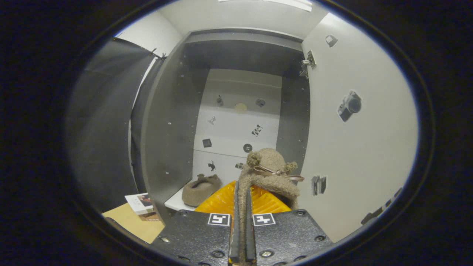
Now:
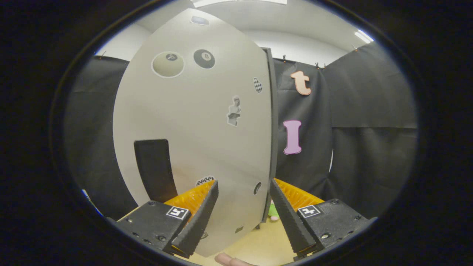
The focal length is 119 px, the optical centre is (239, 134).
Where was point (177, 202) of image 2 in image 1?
on the gripper
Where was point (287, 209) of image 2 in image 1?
on the gripper
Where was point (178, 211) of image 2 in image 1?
on the gripper
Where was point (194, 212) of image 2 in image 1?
on the gripper
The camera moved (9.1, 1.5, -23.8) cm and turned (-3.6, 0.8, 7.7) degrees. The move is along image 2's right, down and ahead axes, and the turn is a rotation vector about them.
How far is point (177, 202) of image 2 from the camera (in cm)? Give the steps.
Same point in image 1: it moves with the camera, so can't triangulate
Estimated depth ≈ 7.8 cm
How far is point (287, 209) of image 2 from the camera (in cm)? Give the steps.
Same point in image 1: it moves with the camera, so can't triangulate
Estimated depth ≈ 7.3 cm
